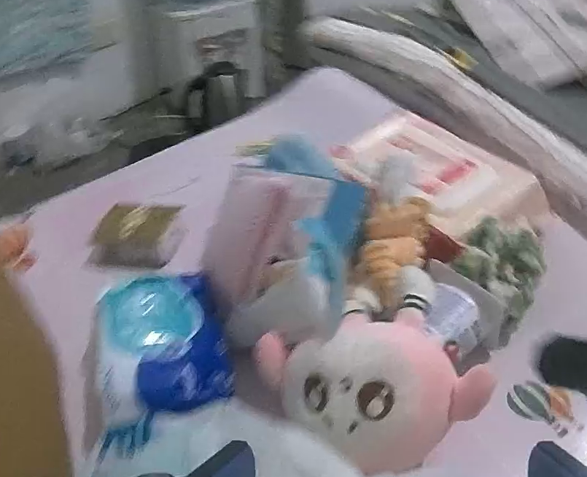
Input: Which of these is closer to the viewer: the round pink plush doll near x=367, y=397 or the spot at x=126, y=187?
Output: The round pink plush doll near x=367, y=397.
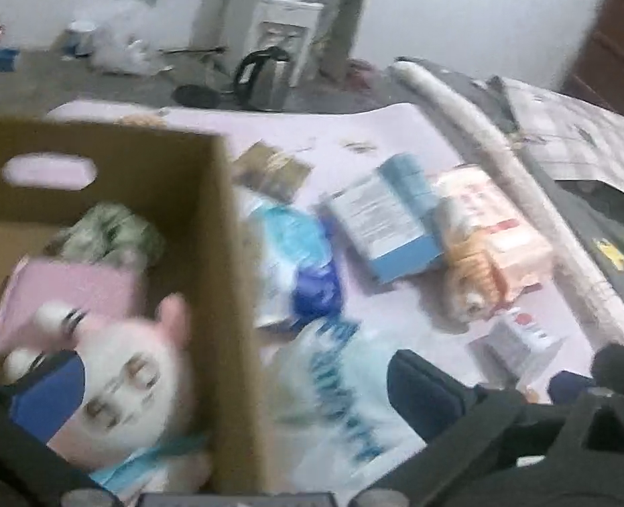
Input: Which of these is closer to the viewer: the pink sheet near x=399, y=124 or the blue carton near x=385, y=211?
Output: The blue carton.
